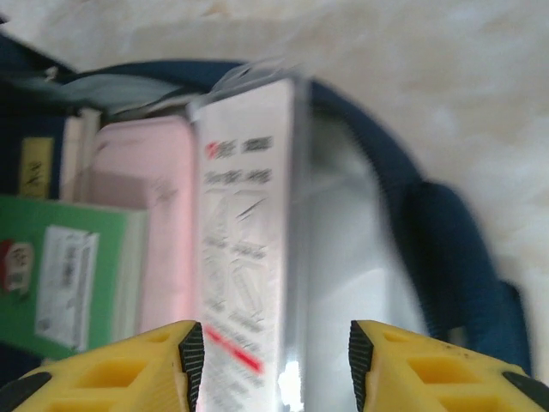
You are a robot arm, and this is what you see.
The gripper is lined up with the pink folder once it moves 8 cm left and 1 cm up.
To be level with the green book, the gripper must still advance 8 cm.
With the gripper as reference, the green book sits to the left.
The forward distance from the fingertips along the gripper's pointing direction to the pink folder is 13 cm.
